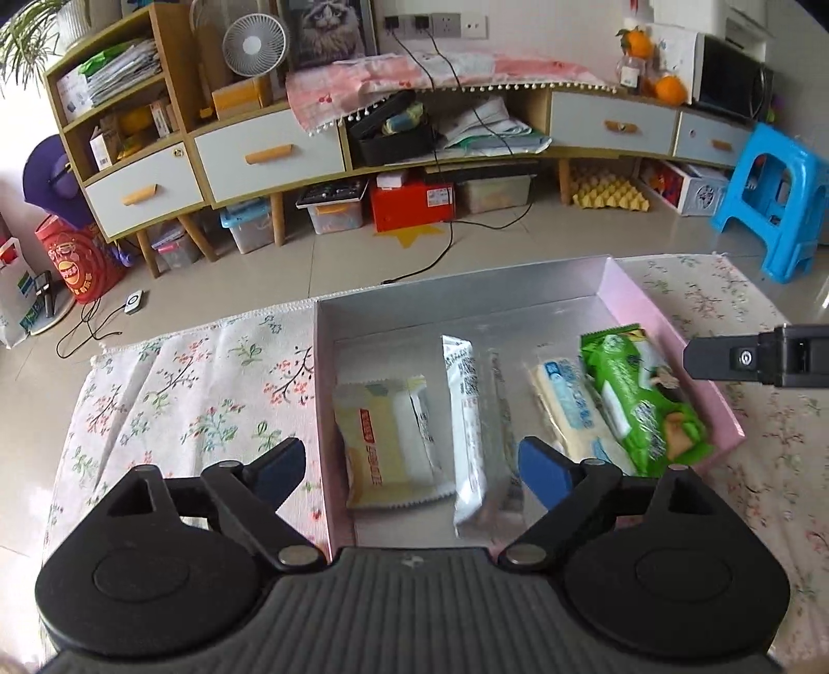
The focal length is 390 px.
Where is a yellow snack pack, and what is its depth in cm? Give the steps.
Position in the image: (386, 441)
Edge pixels: (345, 449), (430, 436)
Size in pixels = √((430 − 345)² + (449 − 436)²) = 86 px
Physical size ≈ 5.1 cm
Depth = focal length × physical size / size in pixels = 390 × 5.1 / 86 = 23.1 cm
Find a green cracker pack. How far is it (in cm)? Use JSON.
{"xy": [640, 399], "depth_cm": 19.8}
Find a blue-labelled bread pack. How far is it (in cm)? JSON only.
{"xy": [570, 410], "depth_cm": 22.2}
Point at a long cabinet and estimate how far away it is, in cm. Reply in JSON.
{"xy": [270, 151], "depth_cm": 79.5}
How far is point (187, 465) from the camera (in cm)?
23.6
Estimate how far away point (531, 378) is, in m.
0.253
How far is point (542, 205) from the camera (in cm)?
106.2
